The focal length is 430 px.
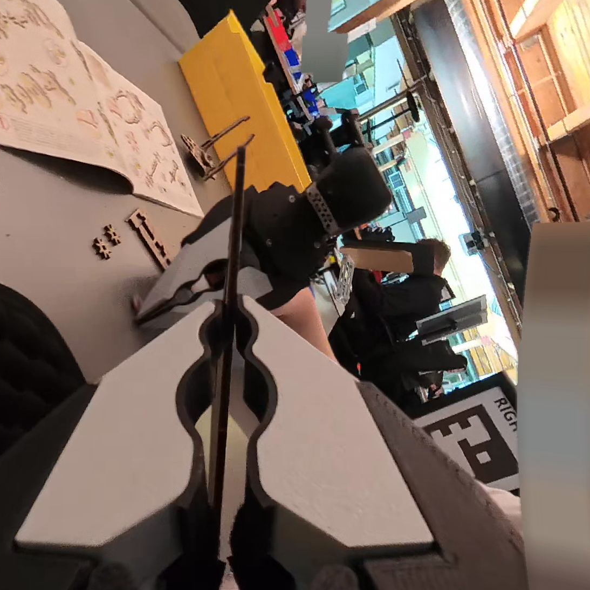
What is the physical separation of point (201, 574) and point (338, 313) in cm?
149.5

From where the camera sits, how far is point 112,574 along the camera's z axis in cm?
5.3

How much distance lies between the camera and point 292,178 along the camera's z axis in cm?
66.8

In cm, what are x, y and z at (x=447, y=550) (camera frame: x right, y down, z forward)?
(2.2, 3.8, 6.4)

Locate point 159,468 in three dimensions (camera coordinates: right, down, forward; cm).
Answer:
(-2.4, 3.1, 7.1)

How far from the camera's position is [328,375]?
9.8cm

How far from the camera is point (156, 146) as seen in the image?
0.455 meters

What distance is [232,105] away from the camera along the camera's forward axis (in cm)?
67.6

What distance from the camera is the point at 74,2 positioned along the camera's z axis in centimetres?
40.3

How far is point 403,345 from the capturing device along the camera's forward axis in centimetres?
239.8

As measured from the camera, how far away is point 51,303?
0.217m

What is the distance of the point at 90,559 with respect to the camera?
2.19 inches

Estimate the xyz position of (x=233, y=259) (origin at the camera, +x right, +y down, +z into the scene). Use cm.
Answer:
(-2.3, -1.2, 15.3)
